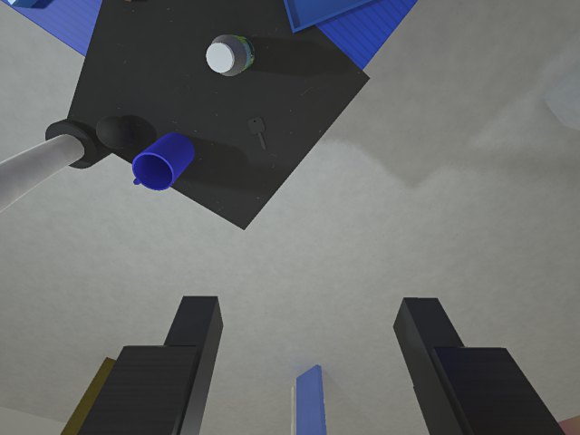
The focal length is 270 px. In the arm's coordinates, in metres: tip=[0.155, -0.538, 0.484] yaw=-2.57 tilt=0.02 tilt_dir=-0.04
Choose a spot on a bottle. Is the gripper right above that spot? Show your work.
Bottle: at (231, 55)
Where the gripper would land: (298, 105)
Gap right in the picture ~ -0.081 m
Gap up in the picture ~ 0.081 m
Picture right, in the arm's axes = (cos(yaw), sin(yaw)) = (cos(-2.57), sin(-2.57)) = (-0.841, -0.541)
Picture up, in the arm's axes = (-sin(yaw), cos(yaw)) = (0.541, -0.841)
Move = gap right * picture right + gap up * picture up = -0.081 * (-0.841, -0.541) + 0.081 * (0.541, -0.841) = (0.112, -0.024) m
New position = tip + move = (0.155, -0.538) + (0.112, -0.024) = (0.267, -0.562) m
Length of the move = sqrt(0.112**2 + (-0.024)**2) = 0.115 m
Lined up (within 0.02 m)? 0.115 >= 0.02, so no
